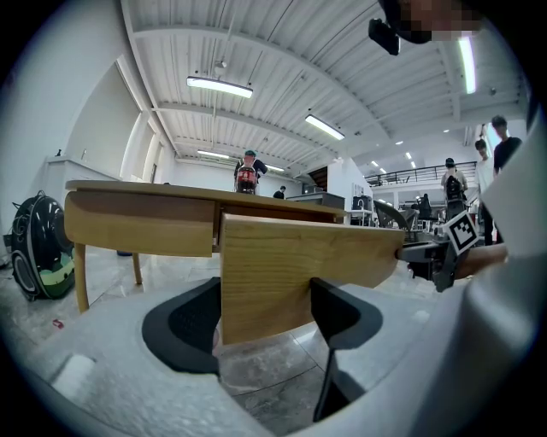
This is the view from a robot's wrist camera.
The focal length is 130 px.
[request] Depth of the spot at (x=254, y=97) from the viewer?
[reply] 220.8 cm.
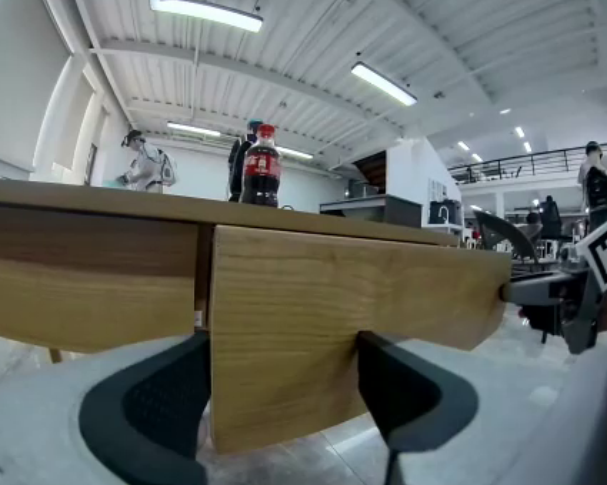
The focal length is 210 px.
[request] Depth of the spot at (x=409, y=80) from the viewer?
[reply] 266.1 cm.
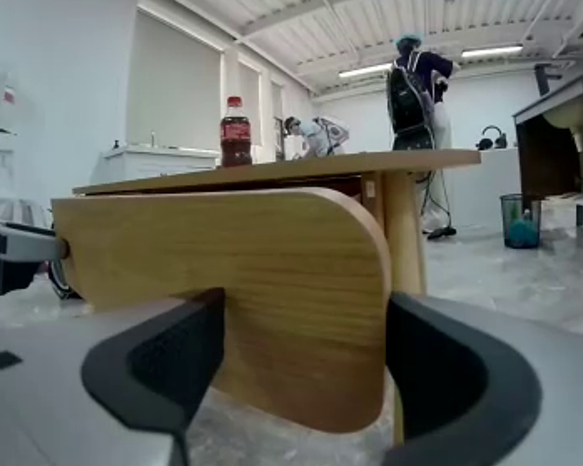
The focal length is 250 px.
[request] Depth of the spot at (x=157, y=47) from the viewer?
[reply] 230.2 cm.
